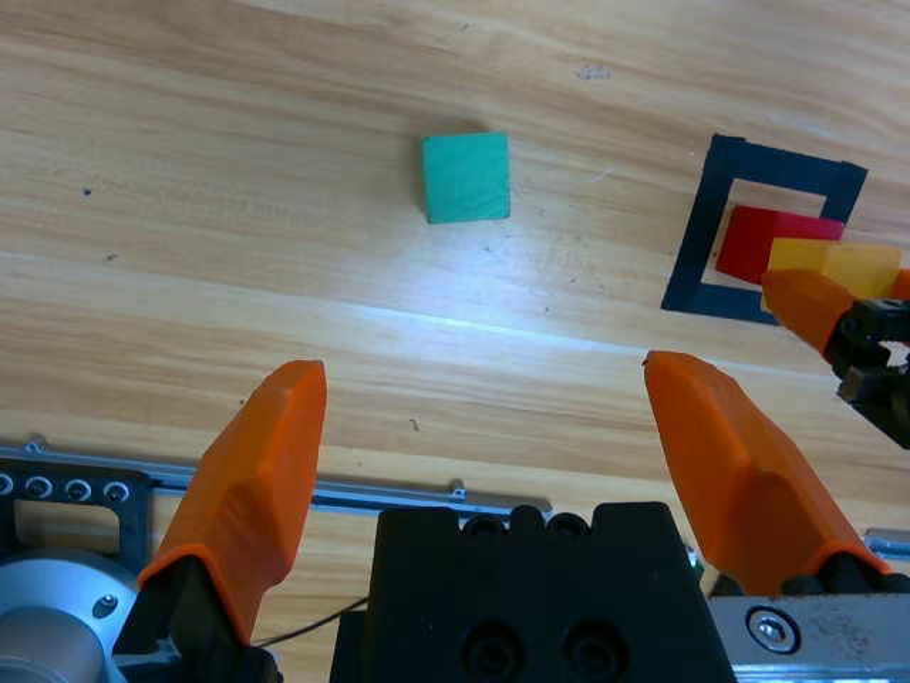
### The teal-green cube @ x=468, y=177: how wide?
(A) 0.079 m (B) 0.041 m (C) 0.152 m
(B)

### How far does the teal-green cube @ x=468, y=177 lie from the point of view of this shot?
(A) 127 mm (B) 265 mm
(B)

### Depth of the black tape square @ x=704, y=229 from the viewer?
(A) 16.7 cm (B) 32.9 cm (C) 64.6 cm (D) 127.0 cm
(B)

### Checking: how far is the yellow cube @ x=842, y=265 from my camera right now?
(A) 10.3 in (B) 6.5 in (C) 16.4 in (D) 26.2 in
(A)

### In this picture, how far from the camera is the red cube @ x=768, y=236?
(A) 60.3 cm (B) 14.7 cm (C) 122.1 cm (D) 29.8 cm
(D)

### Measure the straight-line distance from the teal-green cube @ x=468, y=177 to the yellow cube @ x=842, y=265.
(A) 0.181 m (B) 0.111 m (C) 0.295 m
(A)

